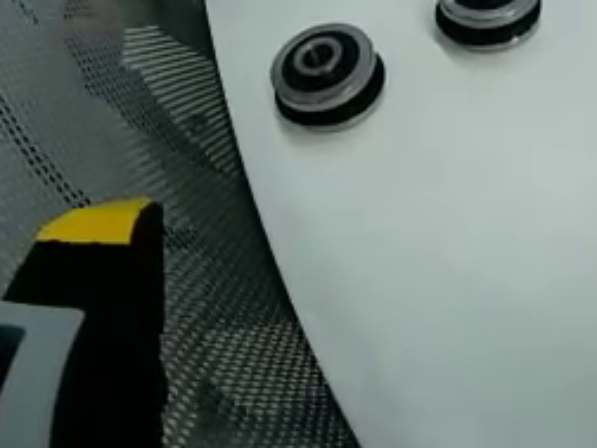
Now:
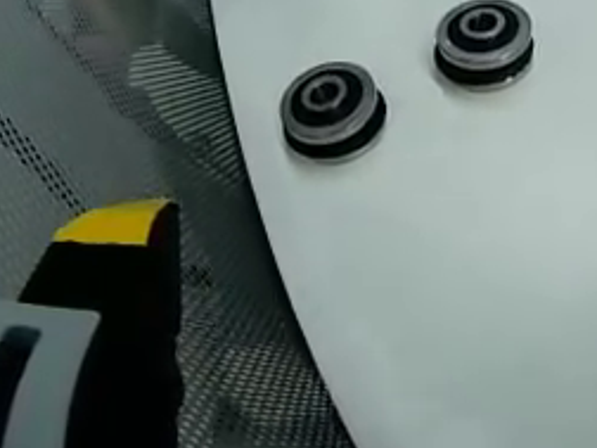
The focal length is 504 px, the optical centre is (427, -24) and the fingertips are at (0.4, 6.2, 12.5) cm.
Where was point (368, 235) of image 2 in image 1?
[366, 210]
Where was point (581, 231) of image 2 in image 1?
[594, 202]
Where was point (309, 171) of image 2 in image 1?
[302, 141]
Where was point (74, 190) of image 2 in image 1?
[62, 174]
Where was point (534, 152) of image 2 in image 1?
[543, 117]
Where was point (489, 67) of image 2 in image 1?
[494, 25]
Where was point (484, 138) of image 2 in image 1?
[488, 103]
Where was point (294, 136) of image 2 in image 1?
[286, 102]
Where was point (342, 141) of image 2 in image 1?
[337, 107]
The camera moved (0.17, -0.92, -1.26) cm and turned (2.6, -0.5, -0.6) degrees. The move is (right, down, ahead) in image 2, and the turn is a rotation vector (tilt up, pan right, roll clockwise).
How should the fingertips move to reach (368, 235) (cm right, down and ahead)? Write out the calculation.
Same point in image 1: (366, 210)
Lens distortion: too large to triangulate
Depth ≈ 16.2 cm
Right of the camera ≈ -2.1 cm
Down from the camera ≈ 9.3 cm
From the fingertips = (right, down, depth) - fingertips = (-2.1, 9.3, 16.2) - (0.4, 6.2, 12.5) = (-2.5, 3.1, 3.7) cm
Between the fingers? no
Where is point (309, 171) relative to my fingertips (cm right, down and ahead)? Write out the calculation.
Same point in image 1: (302, 141)
Lens distortion: too large to triangulate
Depth ≈ 18.9 cm
Right of the camera ≈ -4.8 cm
Down from the camera ≈ 7.9 cm
From the fingertips = (right, down, depth) - fingertips = (-4.8, 7.9, 18.9) - (0.4, 6.2, 12.5) = (-5.2, 1.7, 6.4) cm
Between the fingers? no
